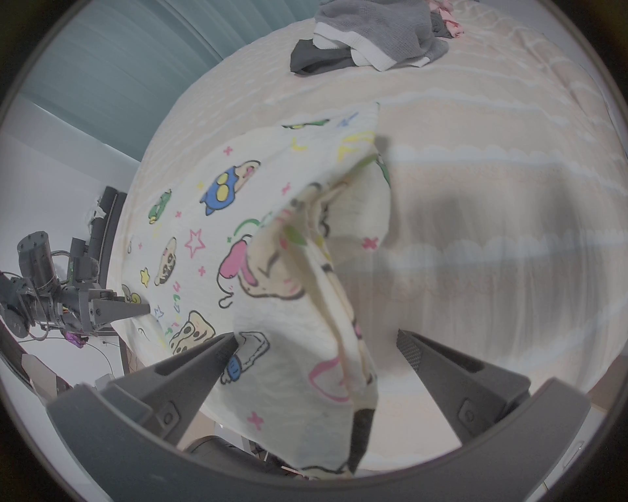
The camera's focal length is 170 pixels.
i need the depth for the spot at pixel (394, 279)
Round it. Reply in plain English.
The spot at pixel (394, 279) sits about 10 centimetres away.
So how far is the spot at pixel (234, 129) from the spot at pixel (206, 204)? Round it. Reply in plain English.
Around 17 centimetres, point to point.
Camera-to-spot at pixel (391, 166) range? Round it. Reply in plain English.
Looks like 11 centimetres.
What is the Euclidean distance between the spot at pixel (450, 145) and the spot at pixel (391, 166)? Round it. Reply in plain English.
Just about 6 centimetres.
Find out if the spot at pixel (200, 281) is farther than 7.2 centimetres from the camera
Yes
